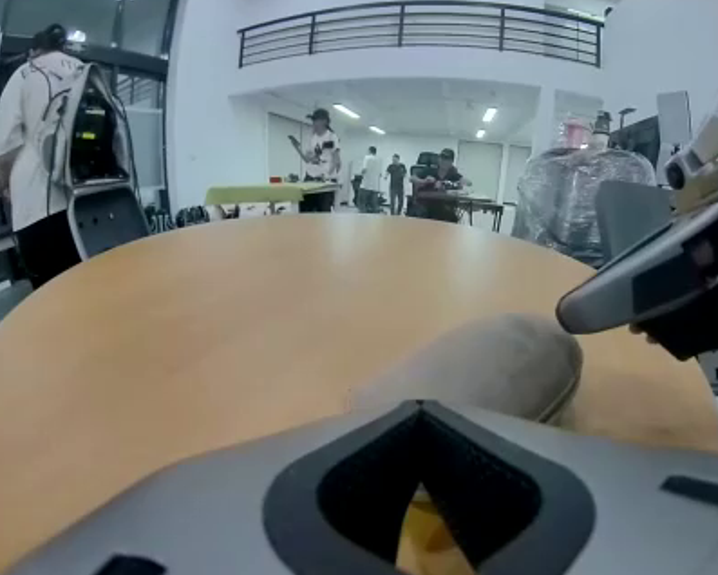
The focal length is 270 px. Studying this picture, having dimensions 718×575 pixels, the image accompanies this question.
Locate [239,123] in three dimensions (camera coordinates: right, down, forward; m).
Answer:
(-2.326, -2.963, 4.525)

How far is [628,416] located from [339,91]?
17.038ft

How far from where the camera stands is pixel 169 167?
374.7cm

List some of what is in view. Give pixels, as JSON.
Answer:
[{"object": "case", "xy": [491, 364]}]

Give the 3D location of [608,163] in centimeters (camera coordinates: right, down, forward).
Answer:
(95.3, -47.8, 72.2)

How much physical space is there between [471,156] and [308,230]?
614.4cm

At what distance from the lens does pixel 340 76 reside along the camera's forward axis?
3467mm

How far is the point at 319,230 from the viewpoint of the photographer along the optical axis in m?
0.678

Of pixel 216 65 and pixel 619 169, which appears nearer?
pixel 619 169

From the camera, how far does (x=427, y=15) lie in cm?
272.5

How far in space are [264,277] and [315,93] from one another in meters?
5.064

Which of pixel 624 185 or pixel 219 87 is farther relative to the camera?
pixel 219 87

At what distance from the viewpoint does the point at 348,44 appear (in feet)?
10.748

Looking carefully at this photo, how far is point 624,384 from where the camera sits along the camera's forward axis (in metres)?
0.165

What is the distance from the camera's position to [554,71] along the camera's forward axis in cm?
241.6

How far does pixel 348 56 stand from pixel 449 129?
10.010 ft

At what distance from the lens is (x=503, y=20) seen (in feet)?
7.843

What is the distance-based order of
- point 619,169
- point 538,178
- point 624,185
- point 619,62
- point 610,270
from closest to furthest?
1. point 610,270
2. point 624,185
3. point 619,169
4. point 538,178
5. point 619,62
